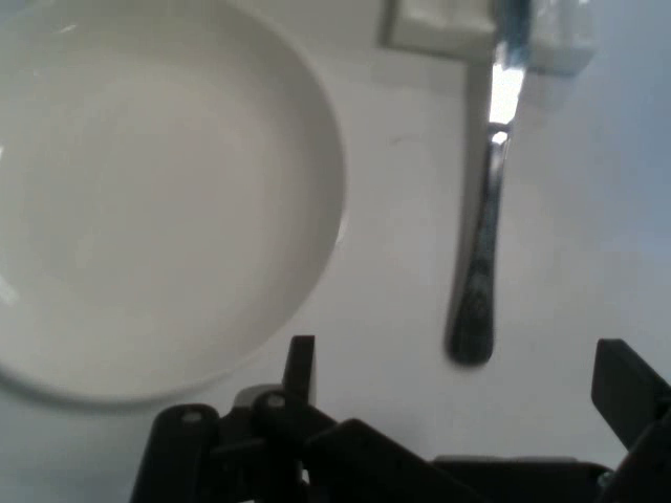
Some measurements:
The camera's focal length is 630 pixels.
Please report the distance between the lens and the point at pixel (x=480, y=262). (in centimetres) -> 31
Say how far the point at pixel (x=480, y=262) is from the spot at pixel (x=310, y=152). (in centimetres) -> 10
Is the plate at pixel (x=147, y=199) at less than 10 cm from the camera? -> no
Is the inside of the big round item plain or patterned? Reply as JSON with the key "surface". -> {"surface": "plain"}
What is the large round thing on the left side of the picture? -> A white plate
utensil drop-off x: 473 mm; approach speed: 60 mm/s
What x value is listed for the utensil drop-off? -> 473 mm
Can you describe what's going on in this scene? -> A pale dish sits on a white surface, with a shiny metal utensil to its right whose upper part rests on a white block. The black jaws of a gripper reach in from the bottom edge, and they aren't holding anything.
